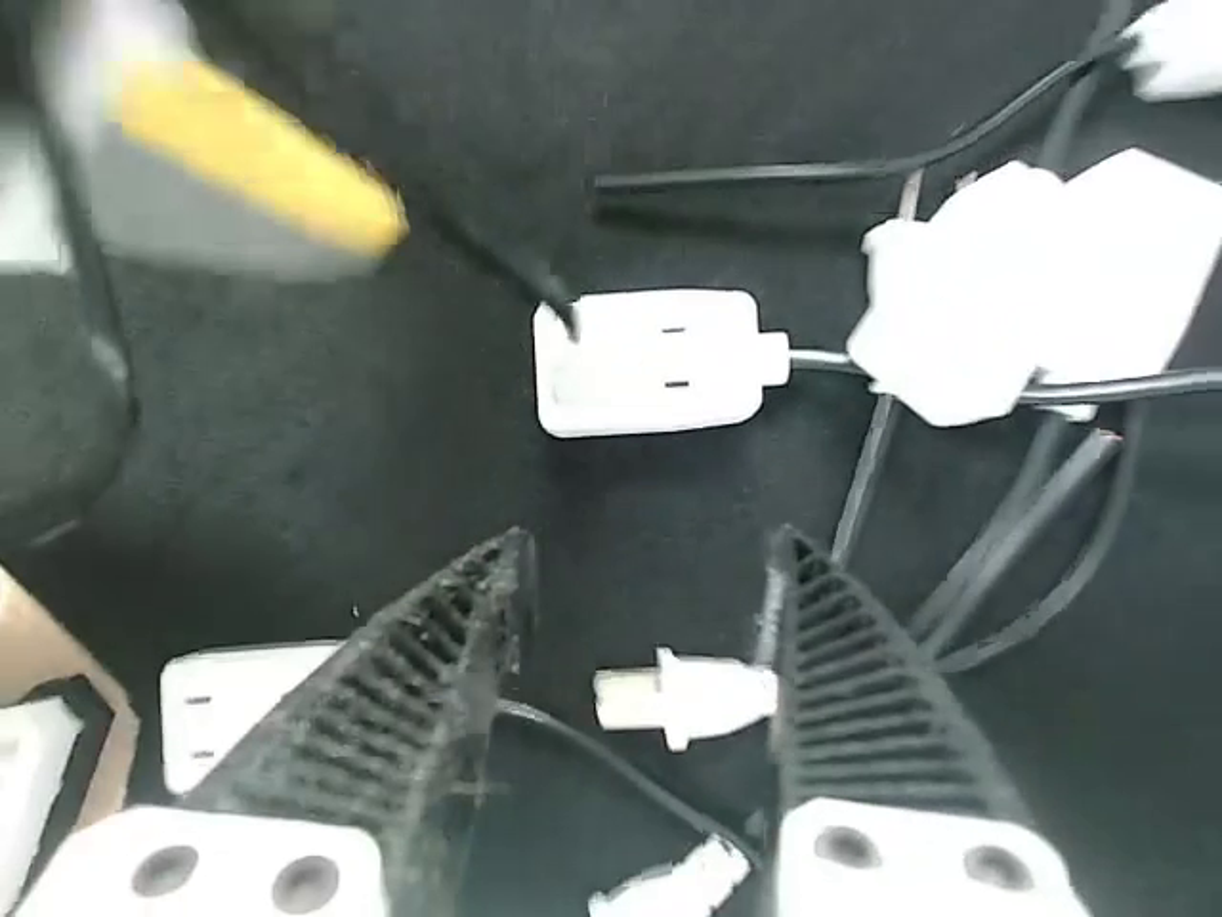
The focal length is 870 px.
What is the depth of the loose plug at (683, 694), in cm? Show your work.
Real span ~ 2.3 cm
Endpoints: (675, 752), (690, 655)
Span in pixels = sqrt((690 - 675)**2 + (752 - 655)**2) = 98 px
Depth = focal length * real span / span in pixels = 870 * 2.3 / 98 = 20.4 cm
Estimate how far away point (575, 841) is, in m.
0.207
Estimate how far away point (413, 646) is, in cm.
10.6
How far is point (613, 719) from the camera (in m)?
0.200
